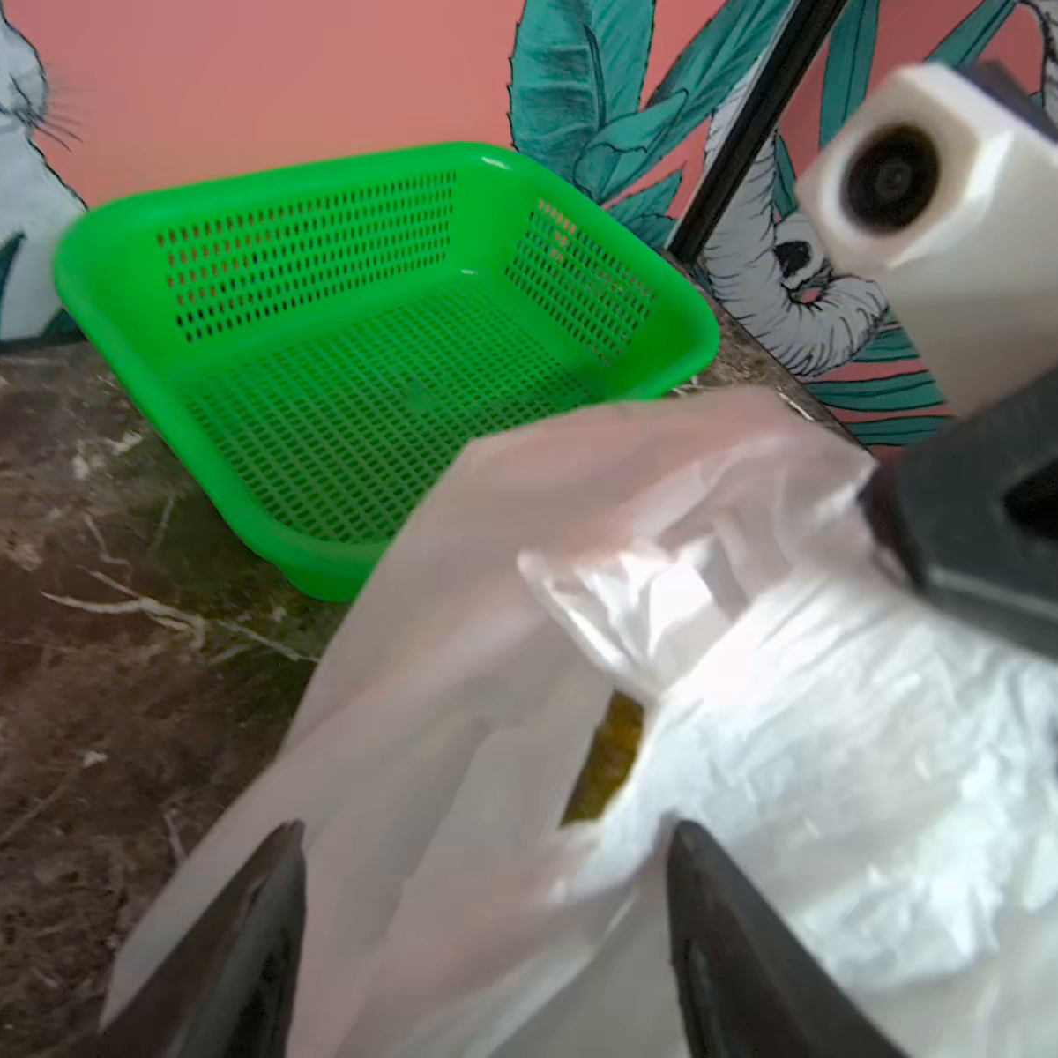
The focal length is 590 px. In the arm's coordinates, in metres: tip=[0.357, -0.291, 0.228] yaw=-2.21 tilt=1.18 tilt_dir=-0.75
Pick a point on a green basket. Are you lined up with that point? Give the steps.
Green basket: pixel (330, 317)
Spot straight below the gripper: (351, 971)
Offset right in the picture ≈ -0.069 m
Offset up in the picture ≈ 0.383 m
Picture right, in the arm's axes = (cos(yaw), sin(yaw)) = (cos(-2.21), sin(-2.21)) = (-0.597, -0.803)
Picture up, in the arm's axes = (-sin(yaw), cos(yaw)) = (0.803, -0.597)
Move = offset right × picture right + offset up × picture up = -0.069 × (-0.597, -0.803) + 0.383 × (0.803, -0.597) = (0.349, -0.173) m
Goal = tip + move = (0.357, -0.291) + (0.349, -0.173) = (0.706, -0.464) m
Distance to move = √(0.349² + (-0.173)²) = 0.390 m
Lined up (within 0.02 m)? 0.390 ≥ 0.02, so no
